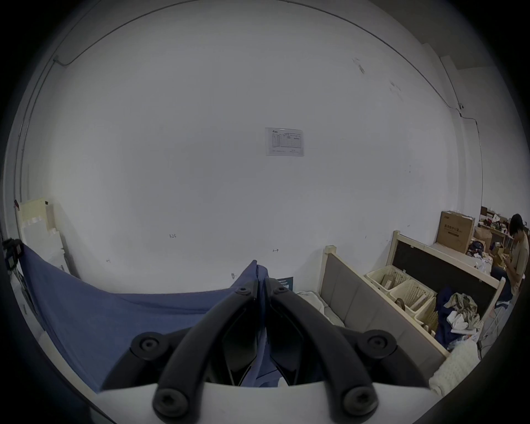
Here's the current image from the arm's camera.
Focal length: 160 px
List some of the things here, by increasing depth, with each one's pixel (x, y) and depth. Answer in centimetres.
white paper sheet: [280, 142], 81.9 cm
white plastic basket: [376, 277], 117.3 cm

